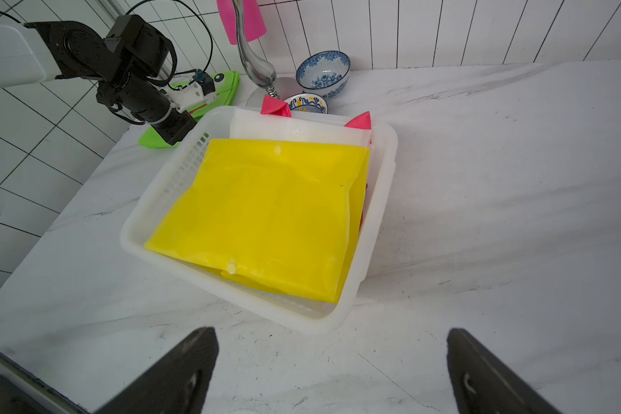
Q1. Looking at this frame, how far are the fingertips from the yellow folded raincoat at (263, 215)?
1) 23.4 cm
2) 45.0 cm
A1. 1) 23.4 cm

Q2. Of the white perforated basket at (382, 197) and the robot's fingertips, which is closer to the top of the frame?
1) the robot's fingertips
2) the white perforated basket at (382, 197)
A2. 2) the white perforated basket at (382, 197)

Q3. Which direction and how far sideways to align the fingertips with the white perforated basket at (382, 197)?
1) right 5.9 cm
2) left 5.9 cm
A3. 1) right 5.9 cm

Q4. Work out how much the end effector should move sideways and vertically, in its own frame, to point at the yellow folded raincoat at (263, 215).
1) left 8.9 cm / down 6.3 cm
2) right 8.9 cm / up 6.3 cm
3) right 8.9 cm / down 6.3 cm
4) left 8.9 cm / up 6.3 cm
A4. 1) left 8.9 cm / down 6.3 cm

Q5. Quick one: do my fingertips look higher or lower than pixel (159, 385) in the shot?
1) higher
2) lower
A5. 1) higher

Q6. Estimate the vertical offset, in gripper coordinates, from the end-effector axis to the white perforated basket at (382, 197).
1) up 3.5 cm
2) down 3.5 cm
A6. 2) down 3.5 cm

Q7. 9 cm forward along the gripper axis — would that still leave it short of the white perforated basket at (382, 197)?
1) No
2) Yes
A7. 2) Yes

